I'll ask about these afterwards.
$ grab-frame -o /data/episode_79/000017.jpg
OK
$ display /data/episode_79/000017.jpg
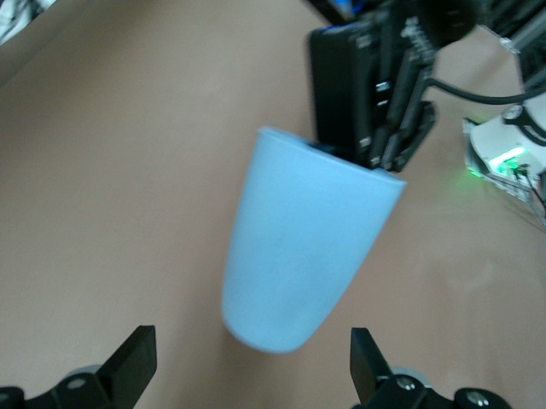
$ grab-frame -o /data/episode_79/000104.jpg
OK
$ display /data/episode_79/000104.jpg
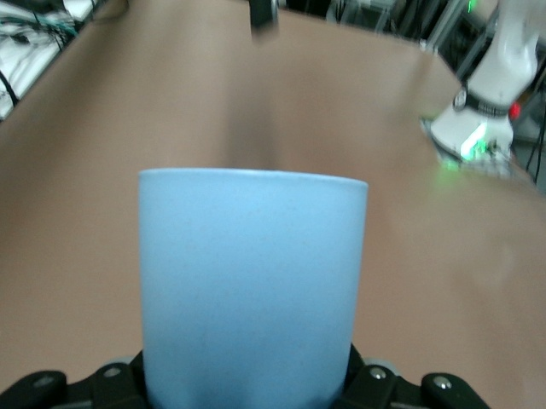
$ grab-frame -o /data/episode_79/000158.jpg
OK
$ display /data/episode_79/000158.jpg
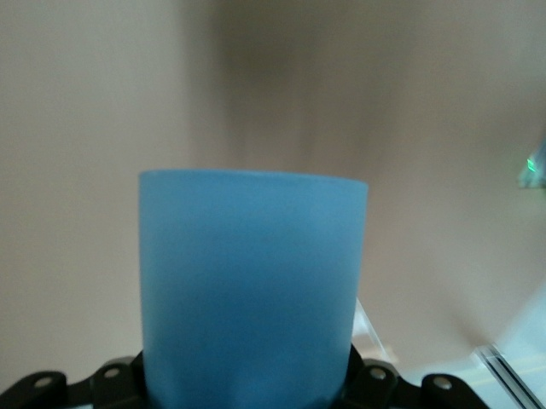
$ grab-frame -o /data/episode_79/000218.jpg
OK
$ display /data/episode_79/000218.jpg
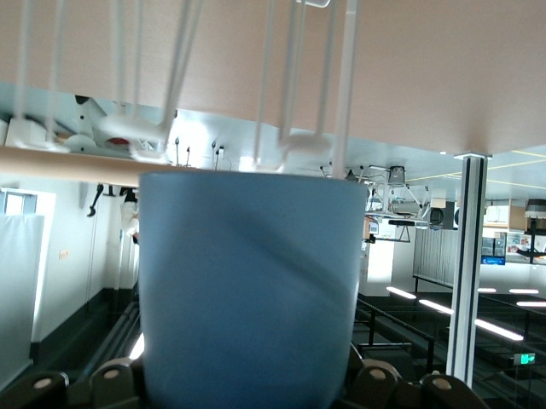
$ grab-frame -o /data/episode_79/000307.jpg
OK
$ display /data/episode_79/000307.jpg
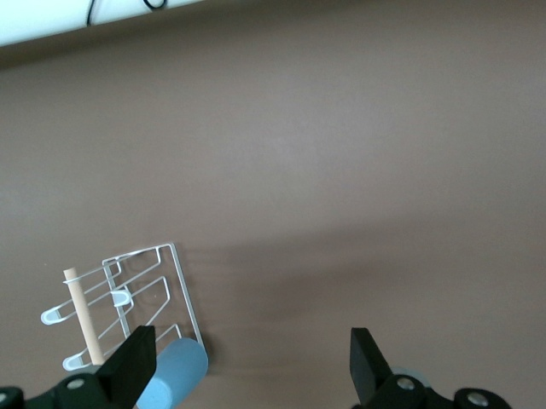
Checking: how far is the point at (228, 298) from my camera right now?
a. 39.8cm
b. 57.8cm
b
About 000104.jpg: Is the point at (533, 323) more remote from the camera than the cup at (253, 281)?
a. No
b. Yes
b
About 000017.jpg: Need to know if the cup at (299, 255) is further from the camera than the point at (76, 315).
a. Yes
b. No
b
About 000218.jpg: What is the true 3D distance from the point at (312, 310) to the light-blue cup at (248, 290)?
2.0cm
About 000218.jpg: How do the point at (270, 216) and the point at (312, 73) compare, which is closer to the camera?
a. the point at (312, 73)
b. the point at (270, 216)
b
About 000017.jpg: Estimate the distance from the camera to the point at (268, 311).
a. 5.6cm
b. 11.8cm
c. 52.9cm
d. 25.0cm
d
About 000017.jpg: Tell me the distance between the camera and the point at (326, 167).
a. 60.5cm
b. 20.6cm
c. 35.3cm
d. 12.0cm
b
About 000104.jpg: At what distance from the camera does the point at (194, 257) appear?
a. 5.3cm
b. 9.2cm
b
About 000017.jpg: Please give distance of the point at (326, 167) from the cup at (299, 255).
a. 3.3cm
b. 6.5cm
b
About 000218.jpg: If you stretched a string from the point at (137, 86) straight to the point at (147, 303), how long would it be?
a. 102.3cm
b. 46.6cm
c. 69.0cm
b
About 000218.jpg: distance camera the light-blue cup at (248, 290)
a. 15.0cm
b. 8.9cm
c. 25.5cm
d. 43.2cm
b
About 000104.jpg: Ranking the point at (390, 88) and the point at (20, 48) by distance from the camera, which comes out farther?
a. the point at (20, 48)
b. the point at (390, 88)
b
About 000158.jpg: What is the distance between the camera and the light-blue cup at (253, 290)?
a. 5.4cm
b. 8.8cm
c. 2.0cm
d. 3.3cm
b
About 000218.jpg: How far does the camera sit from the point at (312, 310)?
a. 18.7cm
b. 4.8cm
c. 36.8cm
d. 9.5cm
d
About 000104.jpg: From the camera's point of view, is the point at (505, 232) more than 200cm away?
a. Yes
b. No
b
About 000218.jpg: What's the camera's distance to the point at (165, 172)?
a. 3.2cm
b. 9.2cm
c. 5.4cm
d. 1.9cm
b
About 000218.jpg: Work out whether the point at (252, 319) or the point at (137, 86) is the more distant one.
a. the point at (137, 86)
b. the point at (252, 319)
a
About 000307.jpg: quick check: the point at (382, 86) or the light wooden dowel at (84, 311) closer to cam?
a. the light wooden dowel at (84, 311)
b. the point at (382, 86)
a
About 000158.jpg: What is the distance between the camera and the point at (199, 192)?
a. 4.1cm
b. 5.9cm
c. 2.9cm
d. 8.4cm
d
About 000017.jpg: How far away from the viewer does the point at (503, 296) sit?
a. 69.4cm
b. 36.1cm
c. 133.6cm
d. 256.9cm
a
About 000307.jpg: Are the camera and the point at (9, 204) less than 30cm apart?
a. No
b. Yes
a
